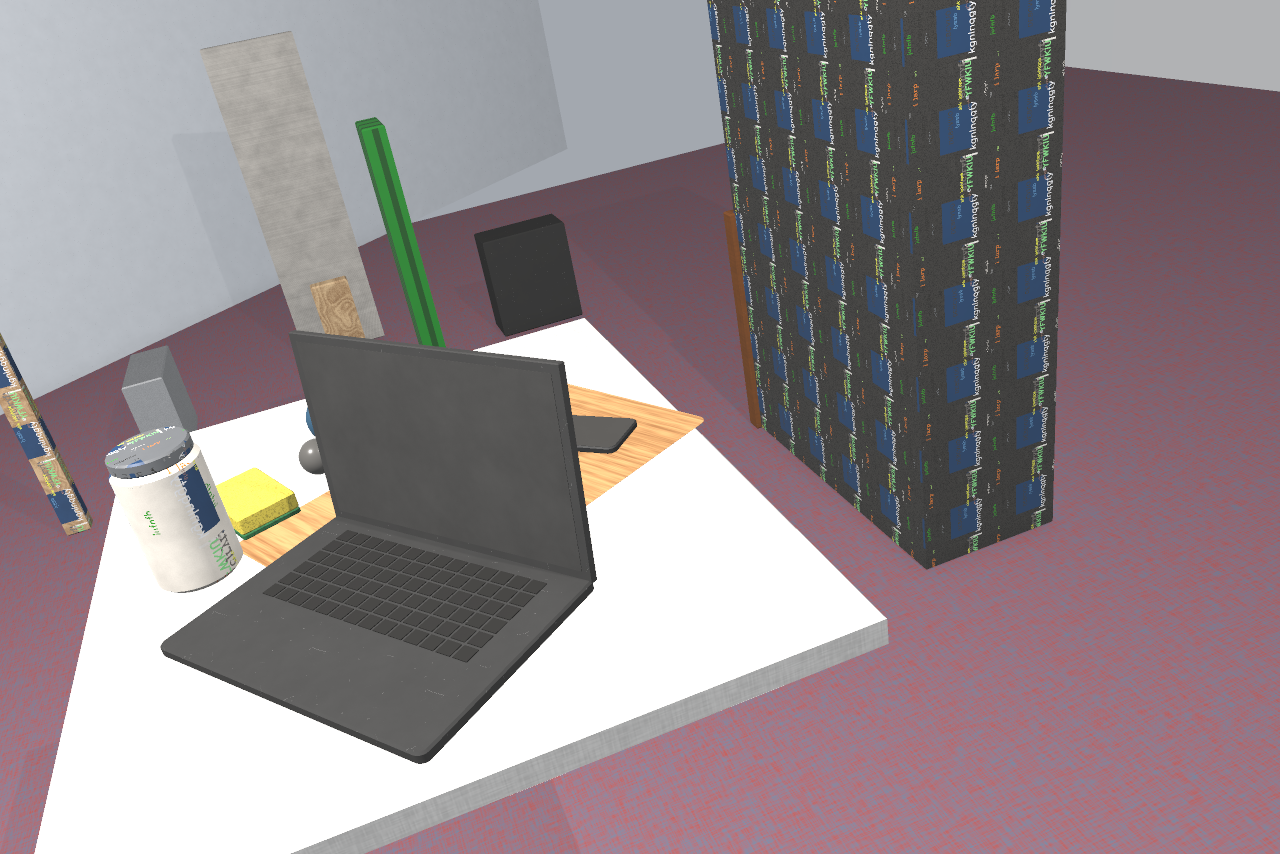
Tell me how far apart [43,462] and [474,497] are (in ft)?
7.830

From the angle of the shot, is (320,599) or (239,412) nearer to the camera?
(320,599)

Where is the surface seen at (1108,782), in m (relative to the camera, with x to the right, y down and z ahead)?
(0.735, 0.558, 1.595)

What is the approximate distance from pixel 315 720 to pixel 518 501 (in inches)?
9.69

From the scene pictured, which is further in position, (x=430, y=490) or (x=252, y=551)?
(x=252, y=551)

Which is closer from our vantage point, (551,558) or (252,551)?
(551,558)

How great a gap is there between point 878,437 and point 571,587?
1.380 metres

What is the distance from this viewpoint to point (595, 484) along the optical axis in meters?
1.074

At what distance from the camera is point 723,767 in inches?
68.94

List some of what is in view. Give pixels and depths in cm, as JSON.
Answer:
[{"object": "laptop", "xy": [413, 545], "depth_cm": 100.4}]

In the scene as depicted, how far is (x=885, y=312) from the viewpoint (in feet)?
6.442

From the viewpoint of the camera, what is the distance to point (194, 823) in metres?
0.740

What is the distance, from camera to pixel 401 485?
998 mm

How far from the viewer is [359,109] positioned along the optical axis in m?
5.068

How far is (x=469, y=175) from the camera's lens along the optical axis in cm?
575.7

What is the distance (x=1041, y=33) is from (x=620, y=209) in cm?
337.3

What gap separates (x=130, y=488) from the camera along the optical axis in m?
0.955

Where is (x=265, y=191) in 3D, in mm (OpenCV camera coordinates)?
(-1324, -832, 3594)
